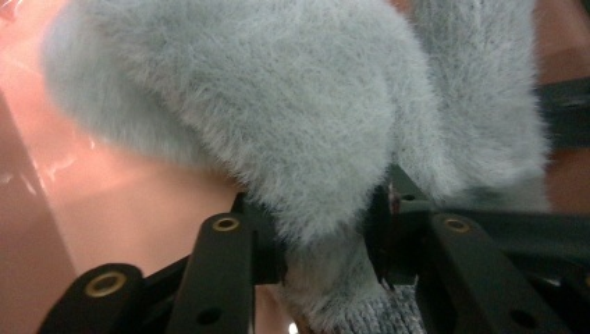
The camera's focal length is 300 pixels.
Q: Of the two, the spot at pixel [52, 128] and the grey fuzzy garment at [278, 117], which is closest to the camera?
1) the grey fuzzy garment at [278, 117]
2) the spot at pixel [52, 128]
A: 1
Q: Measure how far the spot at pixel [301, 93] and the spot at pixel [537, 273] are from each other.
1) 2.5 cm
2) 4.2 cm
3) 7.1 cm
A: 3
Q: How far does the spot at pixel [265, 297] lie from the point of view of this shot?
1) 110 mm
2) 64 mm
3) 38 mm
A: 1
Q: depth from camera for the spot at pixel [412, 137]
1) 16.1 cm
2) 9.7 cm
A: 2
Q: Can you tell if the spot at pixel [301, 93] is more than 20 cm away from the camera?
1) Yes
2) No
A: 2
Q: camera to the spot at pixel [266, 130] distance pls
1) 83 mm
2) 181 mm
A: 1
